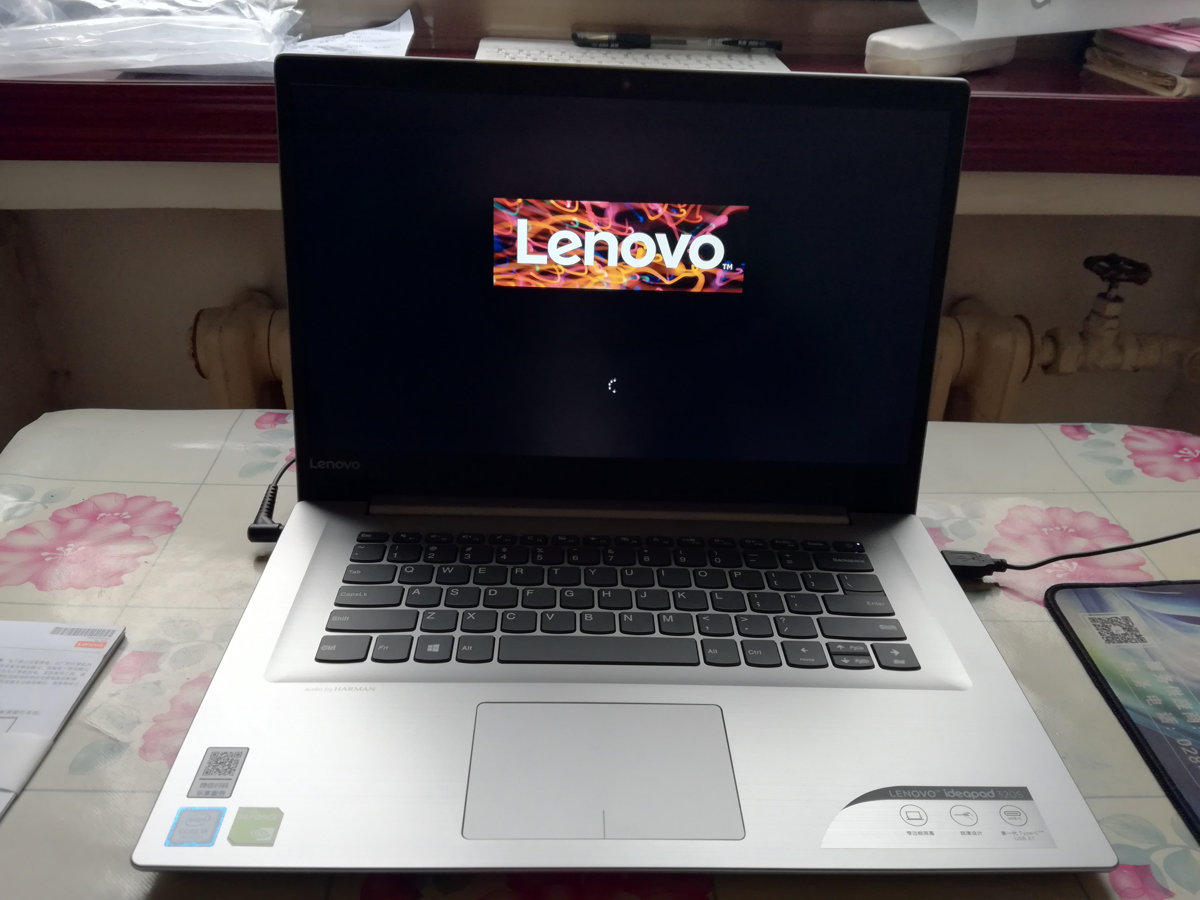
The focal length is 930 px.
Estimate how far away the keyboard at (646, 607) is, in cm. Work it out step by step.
Endpoints: (335, 596), (890, 603)
Physical size ≈ 27.8 cm
Size in the image = √((890 − 335)² + (603 − 596)²) = 555 px
Distance from the camera = focal length × physical size ÷ size in the image = 930 × 27.8 ÷ 555 = 46.6 cm
